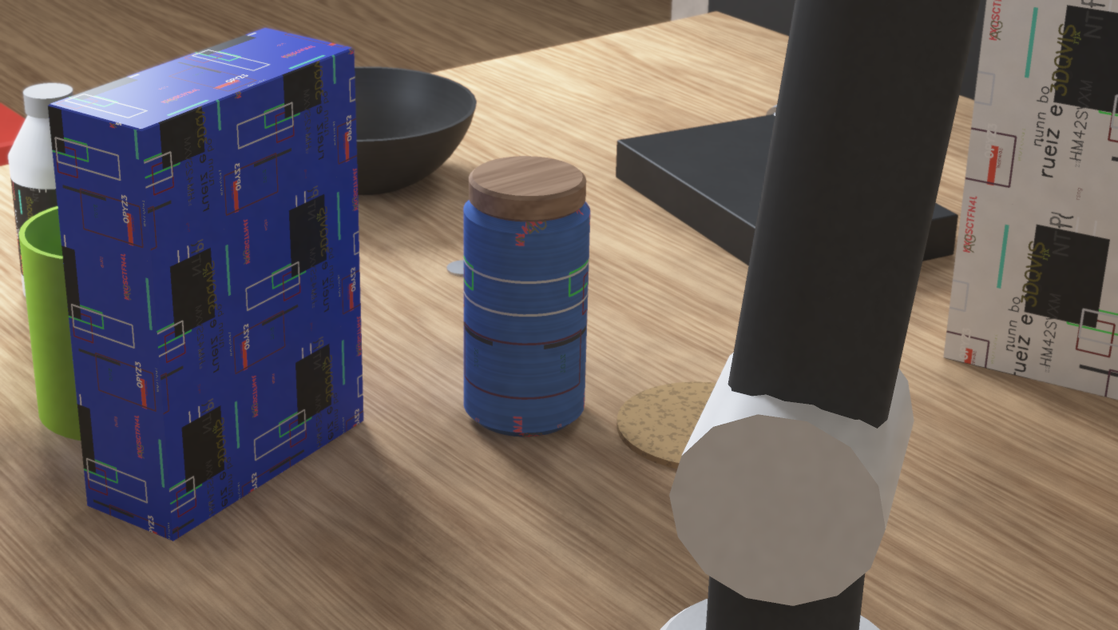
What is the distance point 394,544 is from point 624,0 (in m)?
3.68

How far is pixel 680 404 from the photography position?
110.3 centimetres

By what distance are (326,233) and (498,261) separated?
3.70 inches

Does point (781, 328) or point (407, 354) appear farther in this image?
point (407, 354)

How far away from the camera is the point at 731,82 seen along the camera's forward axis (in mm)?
1658

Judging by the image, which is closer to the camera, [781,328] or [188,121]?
[781,328]

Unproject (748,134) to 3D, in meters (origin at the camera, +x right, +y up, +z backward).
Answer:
(0.145, 0.138, -1.446)

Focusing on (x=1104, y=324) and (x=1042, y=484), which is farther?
(x=1104, y=324)

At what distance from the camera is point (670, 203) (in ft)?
4.51

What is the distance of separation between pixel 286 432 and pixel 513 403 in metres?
0.13

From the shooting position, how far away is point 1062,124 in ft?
3.55

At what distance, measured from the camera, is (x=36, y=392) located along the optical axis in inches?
42.47

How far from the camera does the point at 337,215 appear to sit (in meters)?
1.01

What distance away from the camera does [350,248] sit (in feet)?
3.38

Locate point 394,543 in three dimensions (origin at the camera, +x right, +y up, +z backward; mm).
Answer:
(-84, -117, -969)

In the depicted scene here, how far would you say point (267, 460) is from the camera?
1016 mm

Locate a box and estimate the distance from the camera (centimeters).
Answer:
(211, 273), 93.7 centimeters

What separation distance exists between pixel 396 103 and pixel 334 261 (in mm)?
480
